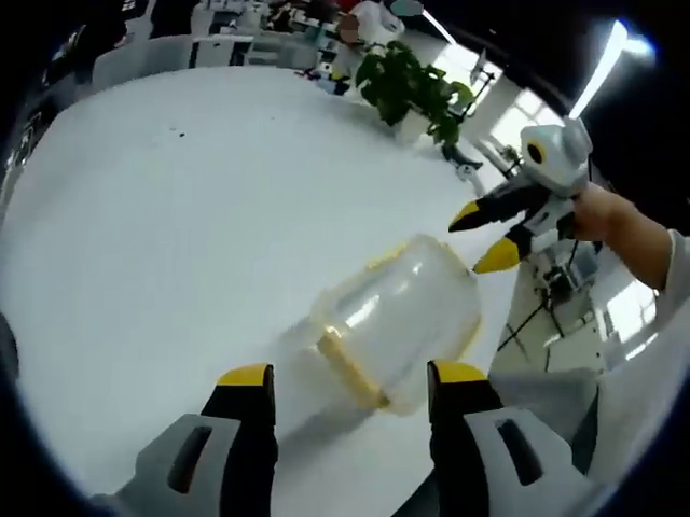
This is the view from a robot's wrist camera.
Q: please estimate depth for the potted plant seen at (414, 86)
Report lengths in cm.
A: 44.3
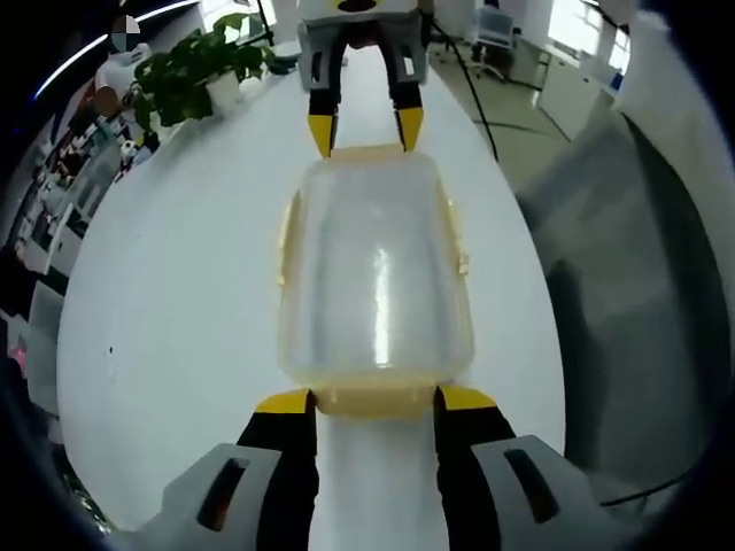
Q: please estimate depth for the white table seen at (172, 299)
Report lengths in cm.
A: 22.4
